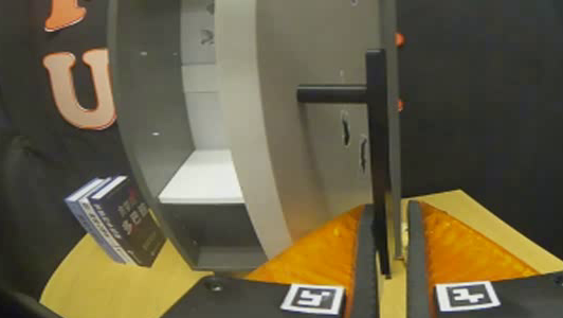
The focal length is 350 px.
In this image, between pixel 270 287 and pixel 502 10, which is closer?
pixel 270 287

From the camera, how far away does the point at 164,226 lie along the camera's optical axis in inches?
22.66

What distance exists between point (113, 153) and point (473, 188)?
1236 millimetres

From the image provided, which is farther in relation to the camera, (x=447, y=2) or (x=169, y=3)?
(x=447, y=2)

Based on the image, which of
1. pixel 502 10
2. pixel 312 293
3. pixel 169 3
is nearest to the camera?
pixel 312 293

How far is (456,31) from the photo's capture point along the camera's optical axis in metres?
0.910

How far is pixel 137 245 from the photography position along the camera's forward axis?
774mm

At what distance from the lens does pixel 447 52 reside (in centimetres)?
93.5

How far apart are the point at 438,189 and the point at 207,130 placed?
792 millimetres

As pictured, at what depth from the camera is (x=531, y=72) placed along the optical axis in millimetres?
931

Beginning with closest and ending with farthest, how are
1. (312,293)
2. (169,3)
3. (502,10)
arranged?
(312,293) → (169,3) → (502,10)

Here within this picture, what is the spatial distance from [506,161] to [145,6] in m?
1.205

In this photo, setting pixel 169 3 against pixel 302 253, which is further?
pixel 169 3

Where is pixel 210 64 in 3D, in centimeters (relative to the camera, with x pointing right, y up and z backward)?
(-16.5, 22.4, -72.5)

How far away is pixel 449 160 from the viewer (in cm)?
106.1

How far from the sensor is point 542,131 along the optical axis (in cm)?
100.4

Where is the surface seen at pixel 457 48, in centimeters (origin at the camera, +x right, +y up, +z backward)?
(54.4, 39.2, -92.8)

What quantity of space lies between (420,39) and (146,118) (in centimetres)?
82.3

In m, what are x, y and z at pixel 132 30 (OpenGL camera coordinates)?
(-0.244, 0.202, -0.468)

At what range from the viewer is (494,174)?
3.506 feet

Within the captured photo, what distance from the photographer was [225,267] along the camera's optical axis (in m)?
0.673

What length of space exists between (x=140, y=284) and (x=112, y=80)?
21.17 inches

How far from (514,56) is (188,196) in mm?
1092
